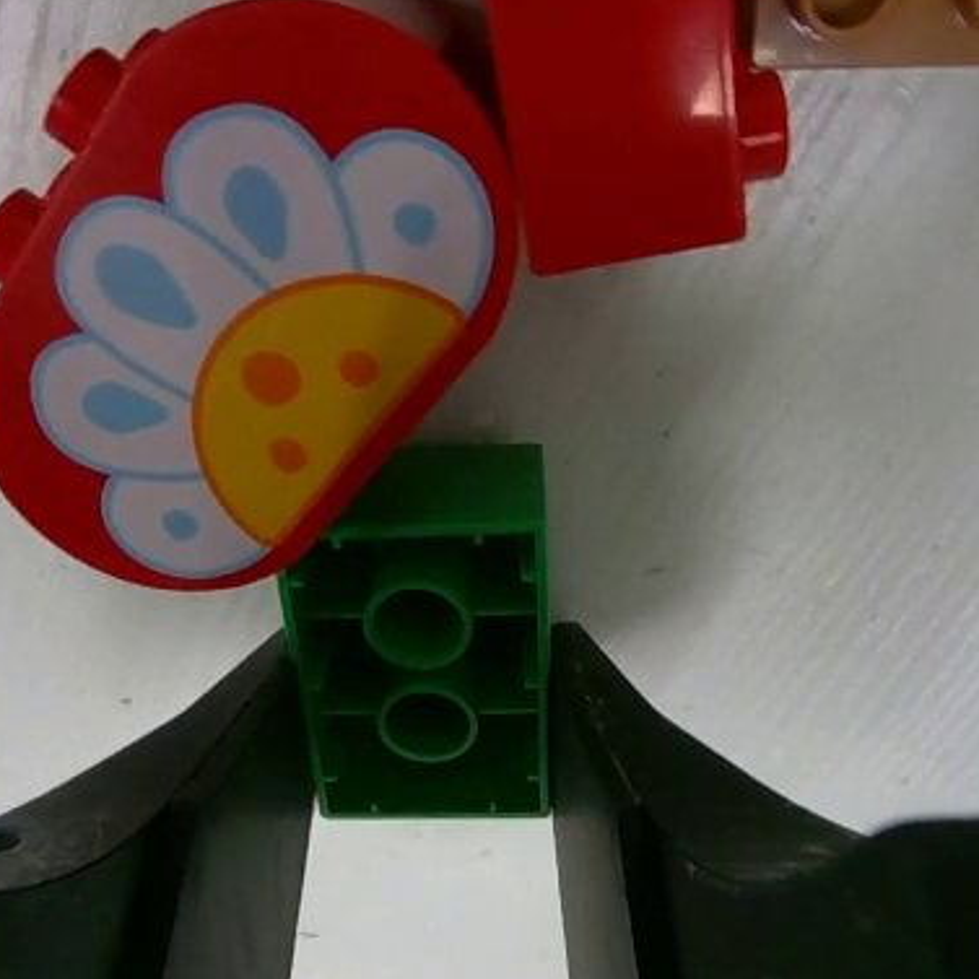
[INFO] length (the green studded plastic brick at (416,608)) (cm): 5.0
[INFO] the green studded plastic brick at (416,608) est. width (cm): 3.2
[INFO] the green studded plastic brick at (416,608) z-depth (cm): 13.0
